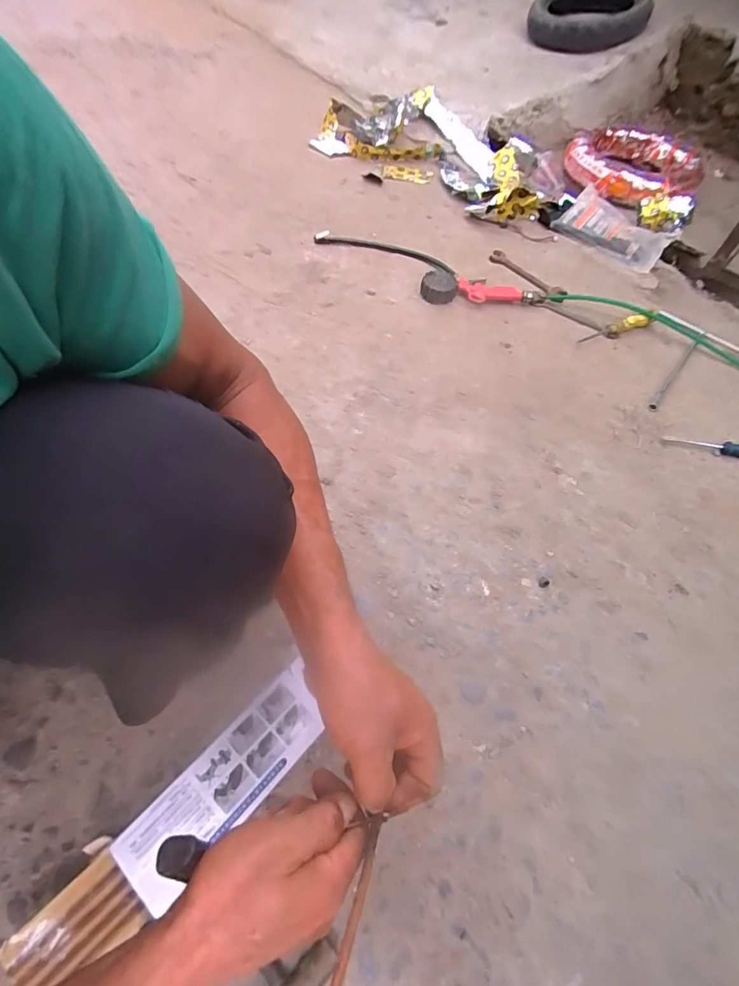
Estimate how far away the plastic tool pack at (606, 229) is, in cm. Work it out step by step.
Opposite edges: (569, 208), (657, 261)
True size across the view ≈ 24.6 cm
Apparent size = sqrt((657 - 569)^2 + (261 - 208)^2) = 103 px
Focal length ≈ 450 px
Depth = focal length * true size / apparent size = 450 * 24.6 / 103 = 107.5 cm
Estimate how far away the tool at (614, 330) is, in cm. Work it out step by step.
Opposite edges: (578, 342), (648, 317)
True size across the view ≈ 15.0 cm
Apparent size = sqrt((648 - 578)^2 + (342 - 317)^2) = 74 px
Depth = focal length * true size / apparent size = 450 * 15.0 / 74 = 91.2 cm
